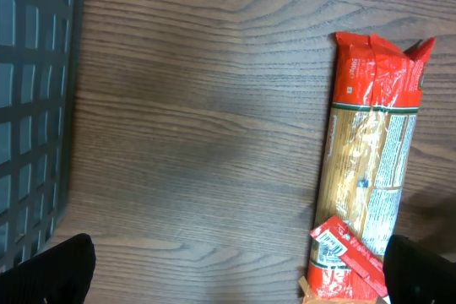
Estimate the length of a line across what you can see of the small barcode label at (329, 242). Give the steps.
True size ≈ 3.1 cm
Edges: (321, 234), (341, 254)
Apparent size = √((341 − 321)² + (254 − 234)²) = 28 px
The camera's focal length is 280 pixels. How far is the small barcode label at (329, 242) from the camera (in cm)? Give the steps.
Distance = focal length × true size / apparent size = 280 × 3.1 / 28 = 31.0 cm
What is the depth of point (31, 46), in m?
0.184
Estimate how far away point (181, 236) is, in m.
0.324
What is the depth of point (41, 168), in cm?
23.4
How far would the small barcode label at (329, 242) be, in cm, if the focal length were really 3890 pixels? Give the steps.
Distance = focal length × true size / apparent size = 3890 × 3.1 / 28 = 430.7 cm
